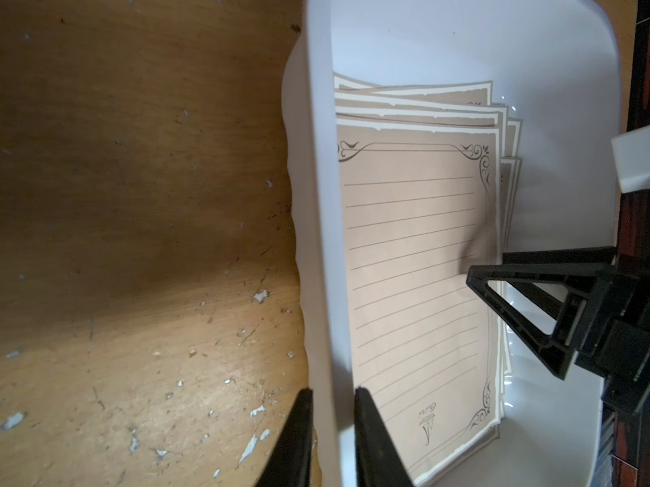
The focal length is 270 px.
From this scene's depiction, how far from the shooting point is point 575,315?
15.7 cm

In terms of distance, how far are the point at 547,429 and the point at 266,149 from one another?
0.326 metres

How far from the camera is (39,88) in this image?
0.101 metres

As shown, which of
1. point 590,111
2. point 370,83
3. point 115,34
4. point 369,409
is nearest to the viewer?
point 369,409

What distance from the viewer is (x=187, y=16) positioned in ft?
0.395

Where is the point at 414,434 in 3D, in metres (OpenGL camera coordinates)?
(0.070, -0.139, -0.210)

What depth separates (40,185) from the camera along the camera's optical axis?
0.337 ft

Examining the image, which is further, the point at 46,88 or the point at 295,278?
the point at 295,278

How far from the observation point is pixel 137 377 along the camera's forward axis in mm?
122

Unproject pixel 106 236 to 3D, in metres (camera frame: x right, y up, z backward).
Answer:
(-0.090, 0.003, -0.113)

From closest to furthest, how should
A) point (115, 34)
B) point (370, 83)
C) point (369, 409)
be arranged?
1. point (369, 409)
2. point (115, 34)
3. point (370, 83)

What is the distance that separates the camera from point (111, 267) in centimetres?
11.4

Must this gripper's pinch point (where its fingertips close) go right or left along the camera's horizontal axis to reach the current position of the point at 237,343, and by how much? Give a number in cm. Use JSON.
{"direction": "left", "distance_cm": 4.7}

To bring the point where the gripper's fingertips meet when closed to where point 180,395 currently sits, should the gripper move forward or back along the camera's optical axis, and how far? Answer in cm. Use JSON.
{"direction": "forward", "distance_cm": 3.7}

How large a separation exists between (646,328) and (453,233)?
0.109 meters

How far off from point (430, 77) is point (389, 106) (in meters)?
0.035

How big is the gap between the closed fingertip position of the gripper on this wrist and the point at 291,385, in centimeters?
7.4

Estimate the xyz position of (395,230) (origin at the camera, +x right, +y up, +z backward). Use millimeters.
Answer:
(47, 8, -180)

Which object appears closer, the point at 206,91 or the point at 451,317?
the point at 206,91

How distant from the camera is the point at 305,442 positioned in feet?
0.243

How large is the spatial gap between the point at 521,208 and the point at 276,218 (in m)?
0.216

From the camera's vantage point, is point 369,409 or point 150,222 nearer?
point 369,409

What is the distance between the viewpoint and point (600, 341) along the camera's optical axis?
150 mm

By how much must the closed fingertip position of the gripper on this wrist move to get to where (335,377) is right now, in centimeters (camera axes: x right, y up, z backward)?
(0.2, 1.1, 0.7)

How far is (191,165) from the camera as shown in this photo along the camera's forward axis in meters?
0.126

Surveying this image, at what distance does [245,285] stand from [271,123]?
80mm

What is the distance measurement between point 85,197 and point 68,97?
0.035 m
